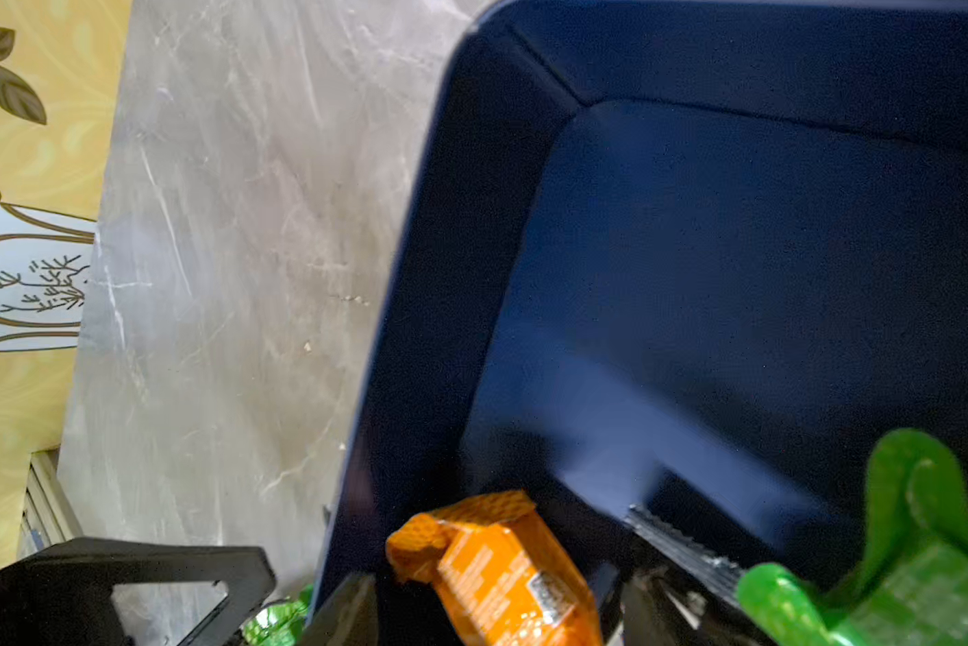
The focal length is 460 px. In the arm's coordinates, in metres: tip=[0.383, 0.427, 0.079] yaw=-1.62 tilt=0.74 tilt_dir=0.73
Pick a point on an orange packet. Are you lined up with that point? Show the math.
Orange packet: pixel (479, 548)
Spot straight below the gripper: (601, 510)
Gap right in the image ≈ -0.032 m
Gap up in the image ≈ -0.011 m
Image right, in the arm's axes = (cos(yaw), sin(yaw)) = (cos(-1.62), sin(-1.62)) = (-0.049, -0.999)
Image up, in the arm's axes = (-sin(yaw), cos(yaw)) = (0.999, -0.049)
Move = gap right · image right + gap up · image up = -0.032 · (-0.049, -0.999) + (-0.011) · (0.999, -0.049) = (-0.009, 0.033) m
Goal = tip + move = (0.383, 0.427) + (-0.009, 0.033) = (0.374, 0.460) m
Distance to move = √((-0.009)² + 0.033²) = 0.034 m
Lined up (within 0.02 m)? 0.034 ≥ 0.02, so no
